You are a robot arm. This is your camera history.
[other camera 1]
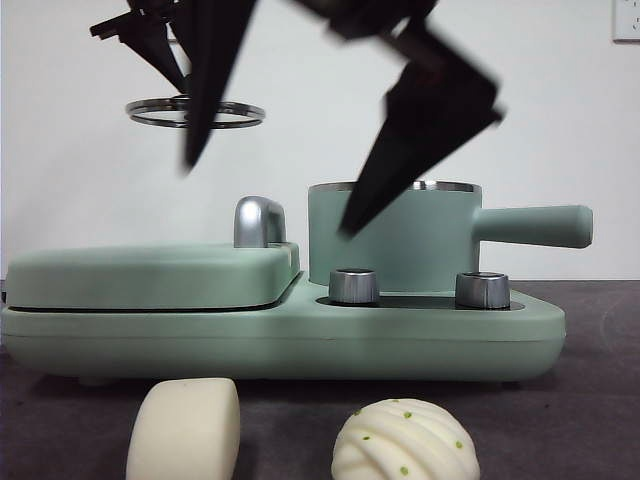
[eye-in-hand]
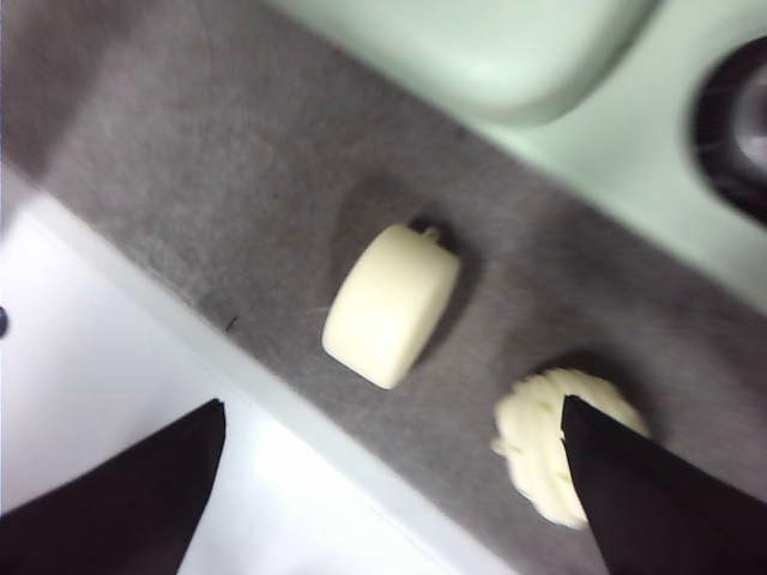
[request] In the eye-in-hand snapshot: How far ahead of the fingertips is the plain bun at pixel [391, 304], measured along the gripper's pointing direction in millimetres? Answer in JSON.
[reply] {"estimate_mm": 79}
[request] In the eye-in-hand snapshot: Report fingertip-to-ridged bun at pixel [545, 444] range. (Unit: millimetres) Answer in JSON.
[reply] {"estimate_mm": 96}
